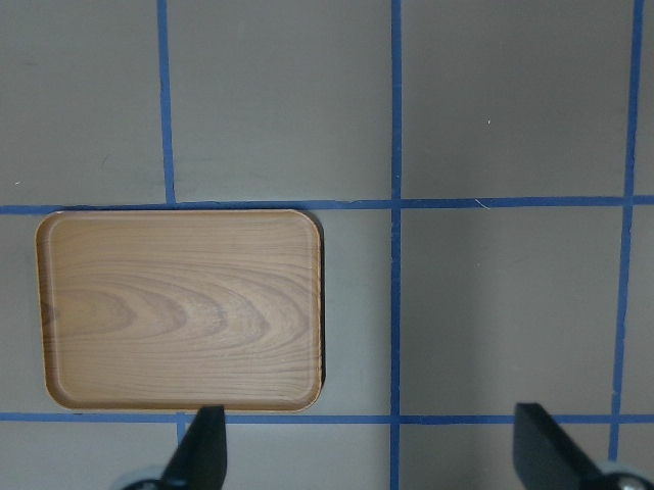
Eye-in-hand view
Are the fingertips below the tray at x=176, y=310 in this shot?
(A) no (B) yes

B

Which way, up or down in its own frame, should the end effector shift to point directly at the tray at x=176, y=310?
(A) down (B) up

A

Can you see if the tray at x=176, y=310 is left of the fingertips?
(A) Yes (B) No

A

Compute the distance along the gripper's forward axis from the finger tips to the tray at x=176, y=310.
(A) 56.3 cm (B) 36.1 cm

B

